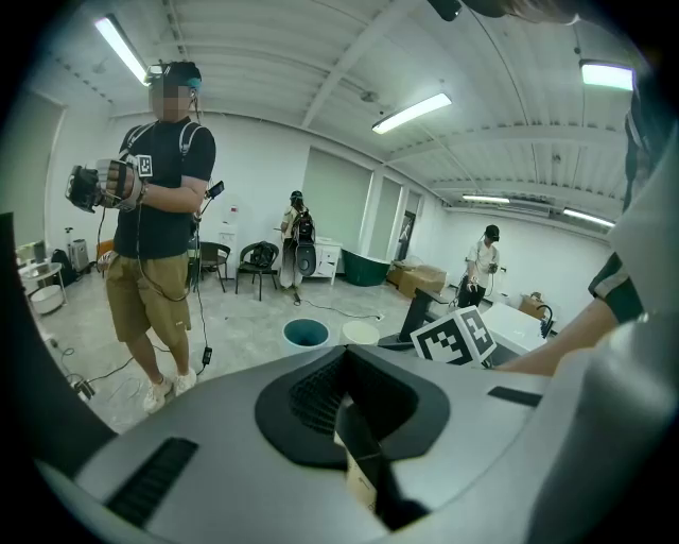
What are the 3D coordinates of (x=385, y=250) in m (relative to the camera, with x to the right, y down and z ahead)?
(1.189, -0.508, 4.259)

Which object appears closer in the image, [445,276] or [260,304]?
[260,304]

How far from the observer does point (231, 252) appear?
2.20 m

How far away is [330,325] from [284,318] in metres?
0.53

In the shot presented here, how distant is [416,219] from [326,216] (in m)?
2.89

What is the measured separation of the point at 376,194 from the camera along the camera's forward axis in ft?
11.53

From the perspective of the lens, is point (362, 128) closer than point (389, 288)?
Yes

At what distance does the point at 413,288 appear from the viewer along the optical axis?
309.3cm

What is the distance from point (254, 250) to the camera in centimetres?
209.9

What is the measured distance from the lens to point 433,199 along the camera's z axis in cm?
442.6

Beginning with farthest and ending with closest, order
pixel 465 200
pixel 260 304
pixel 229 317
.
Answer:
pixel 465 200 > pixel 260 304 > pixel 229 317

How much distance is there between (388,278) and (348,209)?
1926 millimetres

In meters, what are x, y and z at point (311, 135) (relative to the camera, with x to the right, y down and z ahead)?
(-0.571, -2.484, 2.446)

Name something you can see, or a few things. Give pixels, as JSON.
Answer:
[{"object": "packet", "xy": [361, 474]}]

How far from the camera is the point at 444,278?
3.10m

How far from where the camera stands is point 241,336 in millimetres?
1285

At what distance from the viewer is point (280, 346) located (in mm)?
1308

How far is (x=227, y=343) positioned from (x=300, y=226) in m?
1.61
